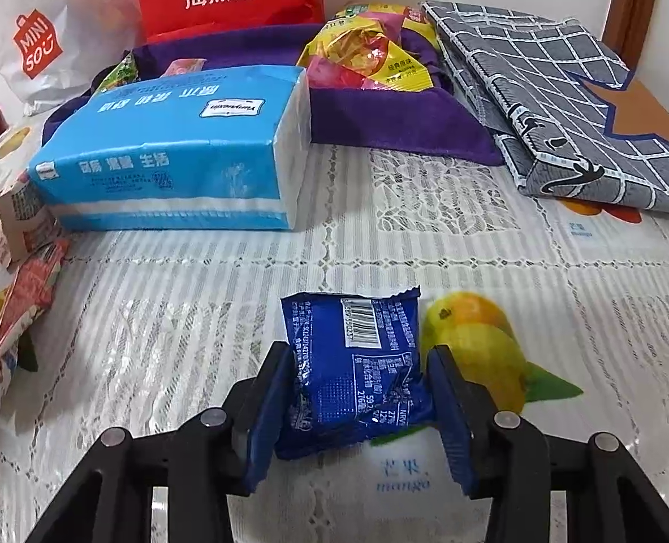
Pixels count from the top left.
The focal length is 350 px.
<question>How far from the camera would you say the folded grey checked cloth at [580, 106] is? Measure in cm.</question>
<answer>approximately 23.5 cm</answer>
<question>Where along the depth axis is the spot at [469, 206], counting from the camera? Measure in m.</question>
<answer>approximately 0.180 m</answer>
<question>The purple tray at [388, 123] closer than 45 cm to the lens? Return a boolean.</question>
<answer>true</answer>
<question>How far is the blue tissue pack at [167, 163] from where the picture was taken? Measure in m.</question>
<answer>approximately 0.133 m</answer>
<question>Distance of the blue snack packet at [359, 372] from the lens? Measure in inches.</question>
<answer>approximately 4.0 in</answer>
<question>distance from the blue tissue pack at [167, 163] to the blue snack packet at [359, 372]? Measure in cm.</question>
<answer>approximately 11.5 cm</answer>
